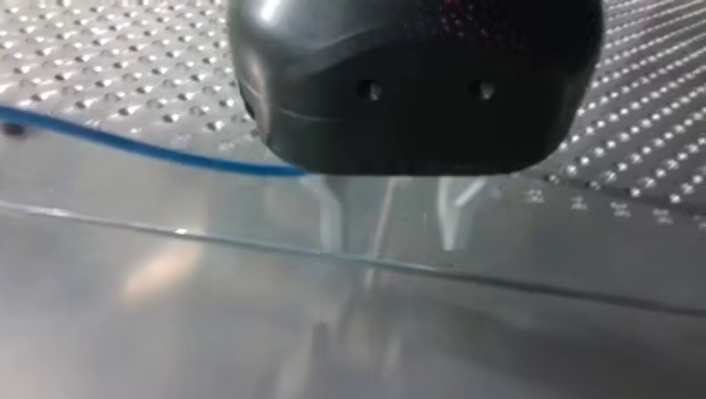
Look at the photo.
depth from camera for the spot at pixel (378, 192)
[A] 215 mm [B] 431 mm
A
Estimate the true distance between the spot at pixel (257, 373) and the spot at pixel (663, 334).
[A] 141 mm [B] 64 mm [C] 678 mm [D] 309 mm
A
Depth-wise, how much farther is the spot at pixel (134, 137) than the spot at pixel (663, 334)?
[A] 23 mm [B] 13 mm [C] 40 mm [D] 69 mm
C
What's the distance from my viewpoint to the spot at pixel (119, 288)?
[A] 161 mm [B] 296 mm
A
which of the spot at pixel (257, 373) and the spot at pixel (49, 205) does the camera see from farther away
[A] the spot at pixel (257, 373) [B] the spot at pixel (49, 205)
B
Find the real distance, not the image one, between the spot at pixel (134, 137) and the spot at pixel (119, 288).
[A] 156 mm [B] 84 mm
B
